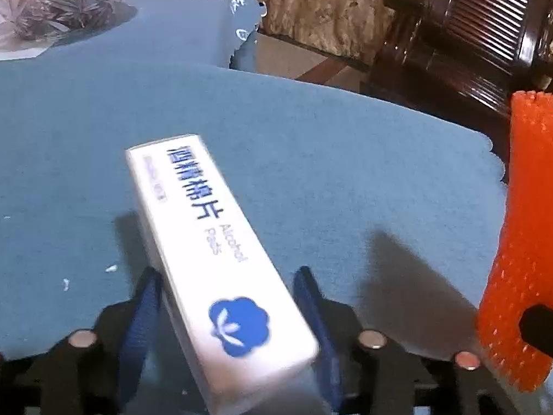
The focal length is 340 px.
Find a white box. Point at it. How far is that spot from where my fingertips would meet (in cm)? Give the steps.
Where the fingertips would meet: pixel (226, 282), depth ≈ 13.1 cm
White box: pixel (245, 335), depth ≈ 8.2 cm
Forward = object depth − fingertip depth = 8.2 − 13.1 = -4.9 cm
Right of the fingertips ≈ 0.5 cm
Down from the fingertips ≈ 0.2 cm
Straight-line distance = √(forward² + right² + down²) = √((-4.9)² + 0.5² + 0.2²) = 4.9 cm
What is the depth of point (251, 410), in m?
0.11
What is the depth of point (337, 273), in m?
0.17
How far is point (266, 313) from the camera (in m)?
0.09
